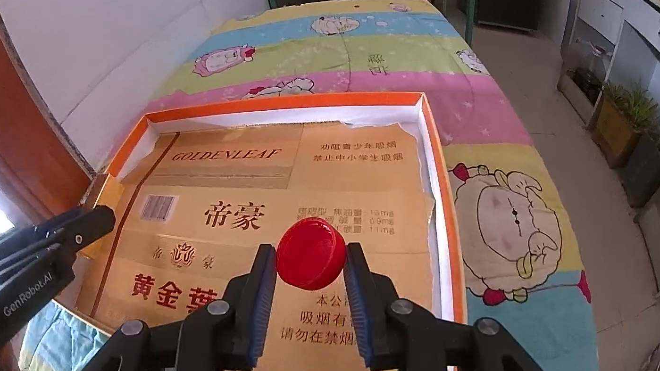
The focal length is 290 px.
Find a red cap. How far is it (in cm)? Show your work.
Location: (310, 261)
Edge pixels: (292, 285), (329, 224)
Size in pixels = √((329 - 292)² + (285 - 224)²) = 71 px
Actual size ≈ 2.7 cm
Depth = focal length × actual size / size in pixels = 290 × 2.7 / 71 = 11.0 cm
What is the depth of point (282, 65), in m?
0.375
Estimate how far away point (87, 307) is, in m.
0.173
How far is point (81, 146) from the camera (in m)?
0.293
